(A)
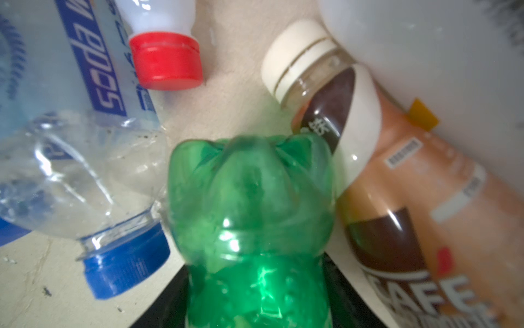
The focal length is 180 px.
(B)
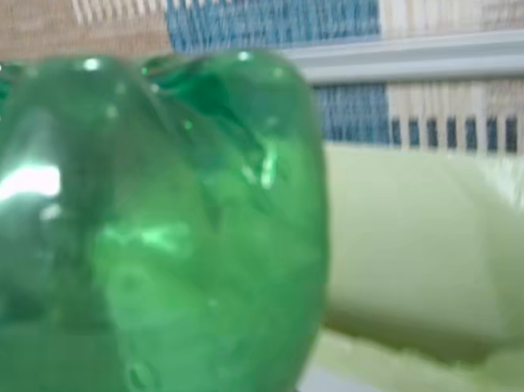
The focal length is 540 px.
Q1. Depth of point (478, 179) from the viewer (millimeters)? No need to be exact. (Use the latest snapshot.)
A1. About 463 mm.

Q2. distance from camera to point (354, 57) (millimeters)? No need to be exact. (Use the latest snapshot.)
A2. About 510 mm.

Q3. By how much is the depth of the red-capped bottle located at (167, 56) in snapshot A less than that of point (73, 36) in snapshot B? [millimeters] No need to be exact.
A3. 534 mm.

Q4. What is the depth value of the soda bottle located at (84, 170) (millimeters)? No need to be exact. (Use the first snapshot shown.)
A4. About 71 mm.

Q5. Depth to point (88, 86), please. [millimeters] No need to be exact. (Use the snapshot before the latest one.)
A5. About 67 mm.

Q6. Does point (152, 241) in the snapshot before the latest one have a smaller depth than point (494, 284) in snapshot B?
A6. Yes.

